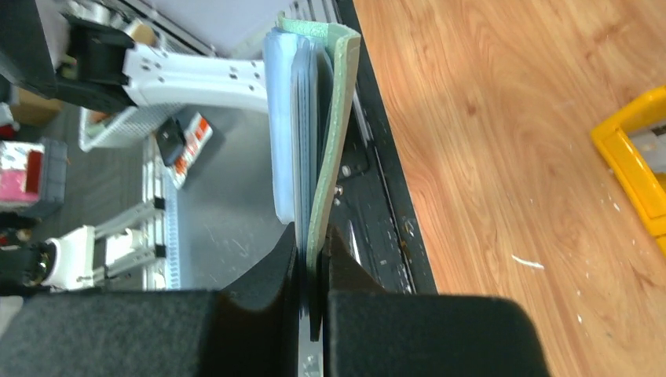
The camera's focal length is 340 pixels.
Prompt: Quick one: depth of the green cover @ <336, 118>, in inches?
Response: ~3.9 inches

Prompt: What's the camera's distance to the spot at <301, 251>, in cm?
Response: ~10.7 centimetres

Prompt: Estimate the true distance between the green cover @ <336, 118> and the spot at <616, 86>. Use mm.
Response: ~441 millimetres

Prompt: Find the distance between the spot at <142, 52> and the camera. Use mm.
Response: ~410 millimetres

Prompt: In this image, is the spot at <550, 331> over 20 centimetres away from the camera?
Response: yes

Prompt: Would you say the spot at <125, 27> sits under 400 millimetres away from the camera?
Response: no

